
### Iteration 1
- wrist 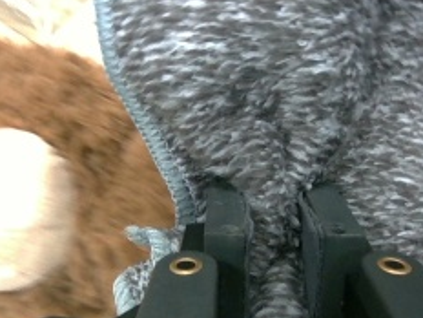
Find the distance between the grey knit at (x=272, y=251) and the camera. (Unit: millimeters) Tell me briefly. Close to 91 mm.
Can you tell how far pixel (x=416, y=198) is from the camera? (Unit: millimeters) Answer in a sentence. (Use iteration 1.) It's about 92 mm away.

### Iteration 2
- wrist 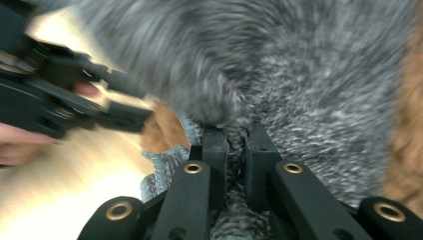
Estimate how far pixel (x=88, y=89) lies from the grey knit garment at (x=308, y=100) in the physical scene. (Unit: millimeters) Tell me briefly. Around 198 mm.
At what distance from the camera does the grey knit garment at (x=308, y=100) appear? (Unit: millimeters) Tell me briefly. Roughly 140 mm.
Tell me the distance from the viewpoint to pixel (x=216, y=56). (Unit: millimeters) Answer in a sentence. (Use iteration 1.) I'd estimate 87 mm.
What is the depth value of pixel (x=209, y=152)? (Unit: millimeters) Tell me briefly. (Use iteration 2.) Roughly 80 mm.
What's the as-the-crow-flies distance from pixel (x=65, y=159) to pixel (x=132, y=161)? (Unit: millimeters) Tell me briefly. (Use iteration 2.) Estimated: 75 mm.
